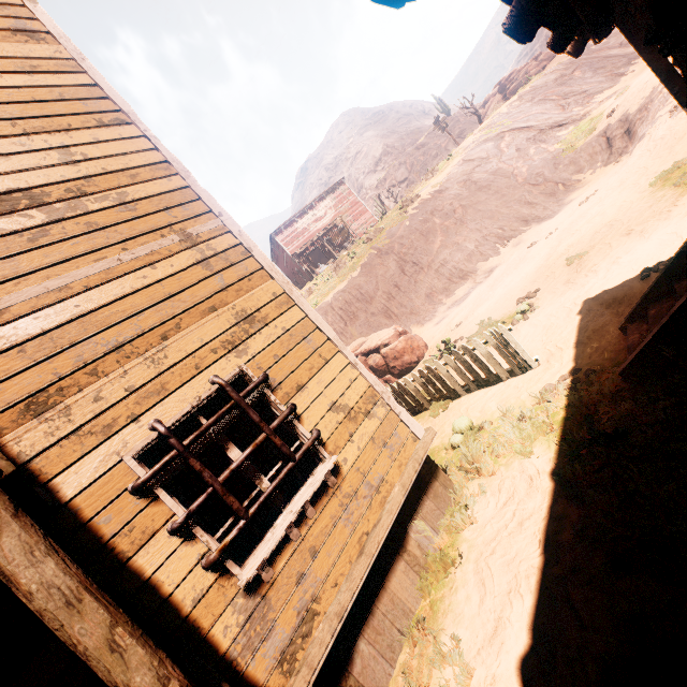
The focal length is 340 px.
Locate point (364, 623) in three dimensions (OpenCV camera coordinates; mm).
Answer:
(212, 2830, 3477)

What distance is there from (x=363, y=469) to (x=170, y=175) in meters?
4.44

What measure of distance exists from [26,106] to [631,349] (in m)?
7.79

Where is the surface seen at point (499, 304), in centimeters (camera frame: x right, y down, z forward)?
(496, -124, 1091)

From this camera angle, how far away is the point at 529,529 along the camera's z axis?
142 inches

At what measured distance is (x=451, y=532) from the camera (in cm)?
435

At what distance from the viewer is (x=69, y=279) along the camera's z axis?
3.28m

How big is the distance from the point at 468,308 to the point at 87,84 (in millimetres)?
12368

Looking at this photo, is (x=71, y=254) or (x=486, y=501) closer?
(x=71, y=254)

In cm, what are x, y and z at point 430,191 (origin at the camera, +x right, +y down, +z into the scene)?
(554, -962, 2177)

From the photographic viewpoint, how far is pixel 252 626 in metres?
2.90

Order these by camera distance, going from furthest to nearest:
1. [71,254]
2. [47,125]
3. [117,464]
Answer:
[47,125]
[71,254]
[117,464]

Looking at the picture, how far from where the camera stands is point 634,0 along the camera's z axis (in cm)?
246

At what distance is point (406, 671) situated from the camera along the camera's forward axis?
3287 millimetres

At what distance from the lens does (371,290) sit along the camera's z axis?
62.0ft

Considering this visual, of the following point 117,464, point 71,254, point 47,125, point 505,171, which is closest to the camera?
point 117,464

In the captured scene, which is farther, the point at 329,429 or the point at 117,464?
the point at 329,429

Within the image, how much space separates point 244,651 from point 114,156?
5.31m

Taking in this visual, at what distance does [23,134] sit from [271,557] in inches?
198

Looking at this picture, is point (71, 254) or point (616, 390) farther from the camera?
point (616, 390)

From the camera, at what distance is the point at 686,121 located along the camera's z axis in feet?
35.5

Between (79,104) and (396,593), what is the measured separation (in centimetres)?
682

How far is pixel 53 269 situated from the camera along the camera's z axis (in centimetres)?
326
